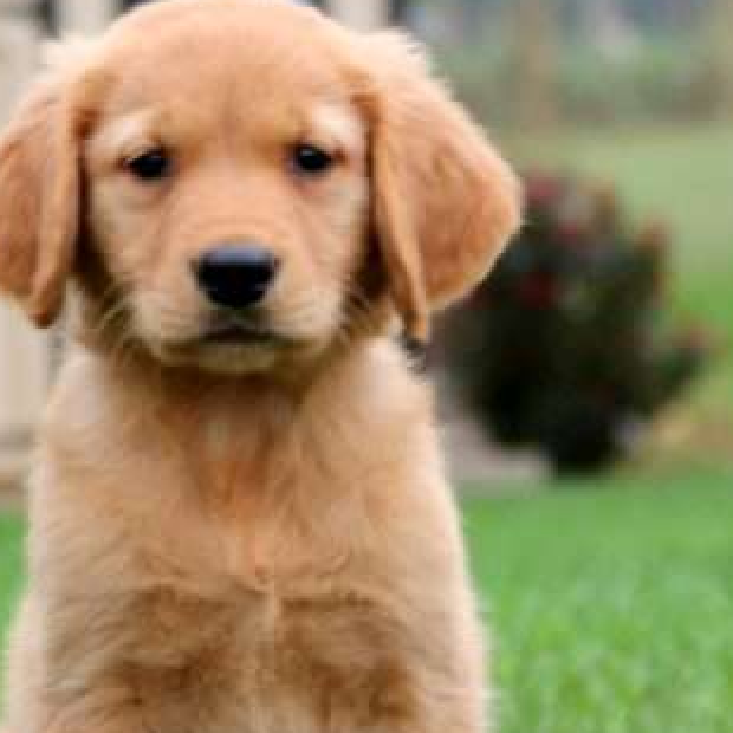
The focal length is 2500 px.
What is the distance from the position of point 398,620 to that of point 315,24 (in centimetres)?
68

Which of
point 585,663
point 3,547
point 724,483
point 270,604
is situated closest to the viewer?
point 270,604

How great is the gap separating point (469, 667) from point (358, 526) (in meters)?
0.20

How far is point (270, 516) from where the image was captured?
251 centimetres

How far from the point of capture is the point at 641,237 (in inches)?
538

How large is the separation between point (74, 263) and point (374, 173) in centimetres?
34

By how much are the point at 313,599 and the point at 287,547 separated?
6 cm

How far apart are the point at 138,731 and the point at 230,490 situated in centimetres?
26

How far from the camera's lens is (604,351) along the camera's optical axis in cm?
1338

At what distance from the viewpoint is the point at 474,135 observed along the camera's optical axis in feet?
9.36

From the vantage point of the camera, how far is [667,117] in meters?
25.9

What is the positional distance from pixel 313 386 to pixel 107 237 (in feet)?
0.91

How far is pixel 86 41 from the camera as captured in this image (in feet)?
9.52

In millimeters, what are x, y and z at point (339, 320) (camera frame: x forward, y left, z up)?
(2666, 29, 49)

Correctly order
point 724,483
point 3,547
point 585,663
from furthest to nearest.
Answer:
point 724,483, point 3,547, point 585,663

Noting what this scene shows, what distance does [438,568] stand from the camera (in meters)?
2.54

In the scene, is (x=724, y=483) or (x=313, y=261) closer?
(x=313, y=261)

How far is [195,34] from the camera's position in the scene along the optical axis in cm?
262

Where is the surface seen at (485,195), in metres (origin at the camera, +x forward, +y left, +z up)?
(2.79, -0.13, 0.19)

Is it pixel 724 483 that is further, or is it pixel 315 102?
pixel 724 483

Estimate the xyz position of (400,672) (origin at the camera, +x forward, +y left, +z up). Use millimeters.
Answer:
(2494, -34, -306)

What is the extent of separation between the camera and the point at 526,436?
13.8 meters

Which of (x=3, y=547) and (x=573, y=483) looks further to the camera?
(x=573, y=483)
